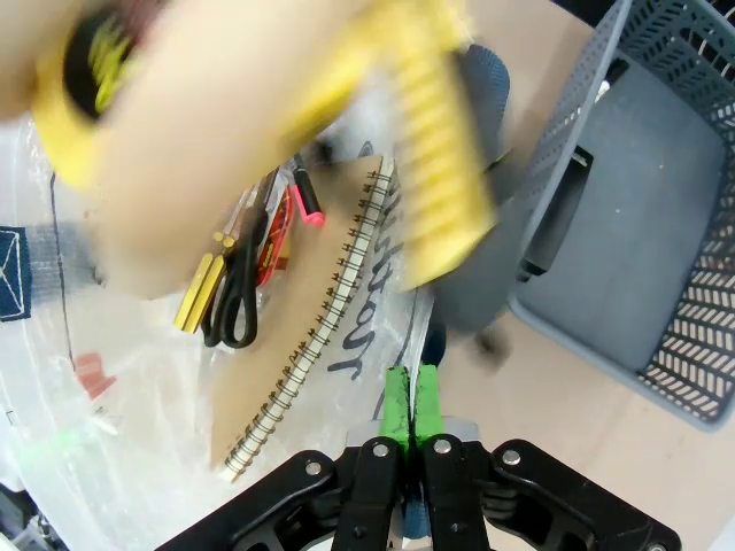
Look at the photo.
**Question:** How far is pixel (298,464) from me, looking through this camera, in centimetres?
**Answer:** 9.3

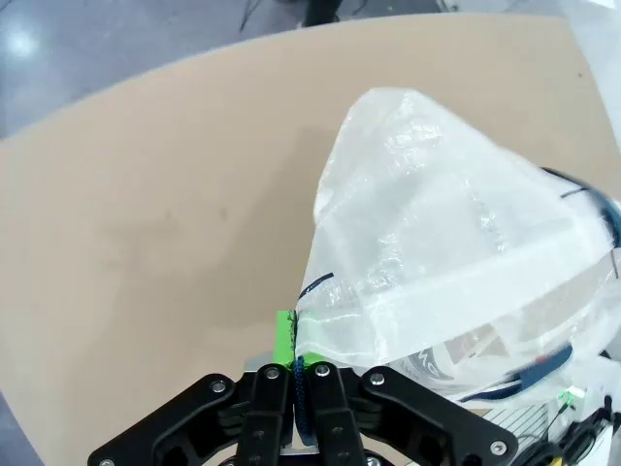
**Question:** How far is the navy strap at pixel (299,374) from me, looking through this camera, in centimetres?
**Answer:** 10.8

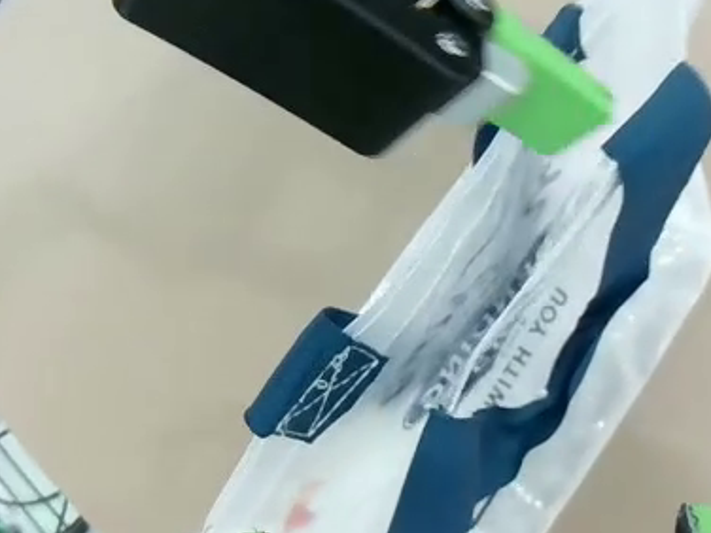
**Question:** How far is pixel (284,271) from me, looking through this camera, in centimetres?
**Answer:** 45.6

